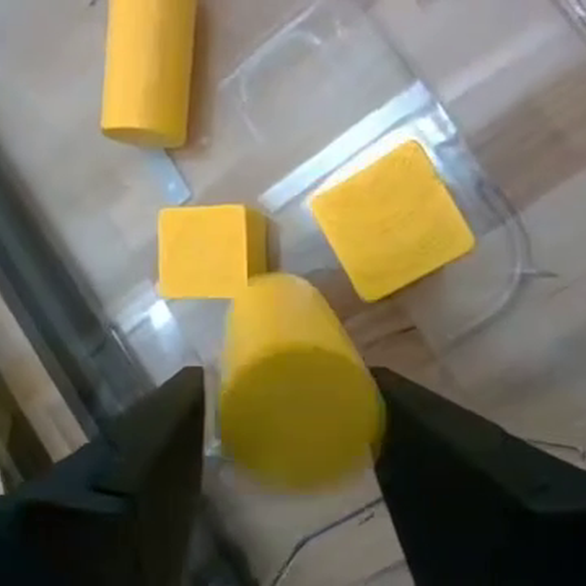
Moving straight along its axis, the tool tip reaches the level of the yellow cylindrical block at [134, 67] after 9.9 centimeters.
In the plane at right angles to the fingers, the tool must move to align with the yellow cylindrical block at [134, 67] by 4.6 centimeters left and 6.8 centimeters up.
